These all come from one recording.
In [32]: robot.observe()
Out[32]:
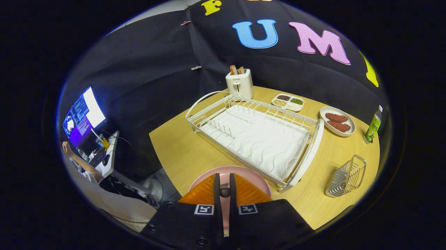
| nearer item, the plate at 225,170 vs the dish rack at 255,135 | The plate. |
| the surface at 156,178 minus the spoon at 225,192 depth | 82.5 centimeters. |
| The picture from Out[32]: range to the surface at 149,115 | 76.1 centimeters. |
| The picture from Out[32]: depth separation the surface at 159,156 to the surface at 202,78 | 58.4 centimeters. |
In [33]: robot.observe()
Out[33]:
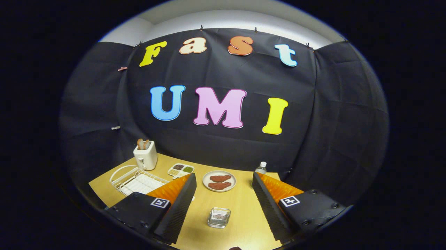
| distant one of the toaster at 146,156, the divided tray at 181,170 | The divided tray. |
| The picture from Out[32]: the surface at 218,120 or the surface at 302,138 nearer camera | The surface at 302,138. |
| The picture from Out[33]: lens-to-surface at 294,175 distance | 84.2 centimeters. |
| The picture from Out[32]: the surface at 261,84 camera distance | 74.8 centimeters. |
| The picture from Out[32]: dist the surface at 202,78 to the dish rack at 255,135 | 88.8 centimeters. |
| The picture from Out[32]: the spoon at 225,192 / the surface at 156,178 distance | 121.9 centimeters. |
